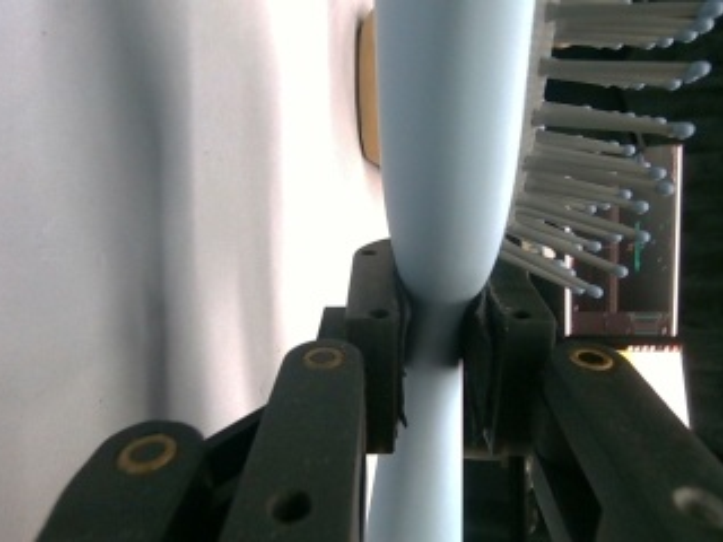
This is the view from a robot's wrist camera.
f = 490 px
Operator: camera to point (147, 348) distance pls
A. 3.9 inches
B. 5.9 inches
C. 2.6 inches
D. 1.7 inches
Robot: A
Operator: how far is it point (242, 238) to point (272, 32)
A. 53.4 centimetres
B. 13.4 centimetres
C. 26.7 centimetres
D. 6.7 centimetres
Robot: D
